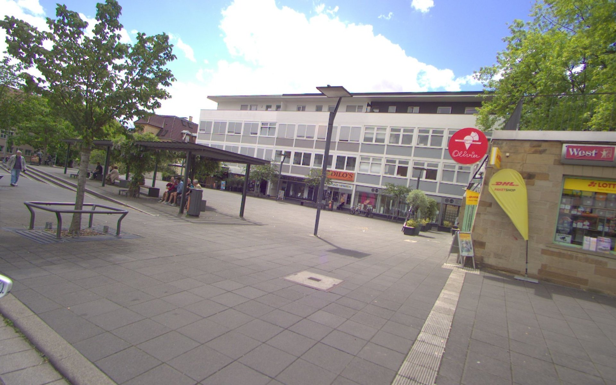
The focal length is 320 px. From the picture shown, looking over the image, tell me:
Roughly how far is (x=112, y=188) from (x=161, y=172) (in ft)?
91.3

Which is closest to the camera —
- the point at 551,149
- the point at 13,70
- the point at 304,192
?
the point at 551,149

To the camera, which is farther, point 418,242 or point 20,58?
point 418,242

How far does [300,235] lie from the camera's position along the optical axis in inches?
435

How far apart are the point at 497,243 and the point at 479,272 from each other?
0.97 m

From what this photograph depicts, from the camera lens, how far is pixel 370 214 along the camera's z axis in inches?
1225

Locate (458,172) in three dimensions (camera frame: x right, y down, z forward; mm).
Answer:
(14922, -2735, 31588)

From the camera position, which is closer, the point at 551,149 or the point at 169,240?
the point at 169,240

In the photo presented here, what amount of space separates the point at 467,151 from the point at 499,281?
11.7ft

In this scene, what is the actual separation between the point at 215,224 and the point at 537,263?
939 cm

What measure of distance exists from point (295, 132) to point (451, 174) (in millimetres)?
19160

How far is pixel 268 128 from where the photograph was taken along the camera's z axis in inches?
1689

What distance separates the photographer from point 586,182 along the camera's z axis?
24.9 ft

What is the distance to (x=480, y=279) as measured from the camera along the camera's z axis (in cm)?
716

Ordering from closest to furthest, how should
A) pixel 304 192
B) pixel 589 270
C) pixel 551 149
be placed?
pixel 589 270, pixel 551 149, pixel 304 192

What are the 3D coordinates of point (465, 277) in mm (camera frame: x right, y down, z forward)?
(3557, 1673, 7198)

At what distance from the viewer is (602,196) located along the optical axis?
7.42 metres

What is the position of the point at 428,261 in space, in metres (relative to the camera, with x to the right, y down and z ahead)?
(3.32, 1.62, 8.85)

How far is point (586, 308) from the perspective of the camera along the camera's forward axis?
18.8 feet

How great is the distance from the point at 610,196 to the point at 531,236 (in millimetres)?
1823

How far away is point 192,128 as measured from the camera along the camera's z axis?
60909mm

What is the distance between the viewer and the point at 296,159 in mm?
41558

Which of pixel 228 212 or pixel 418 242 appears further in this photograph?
pixel 228 212
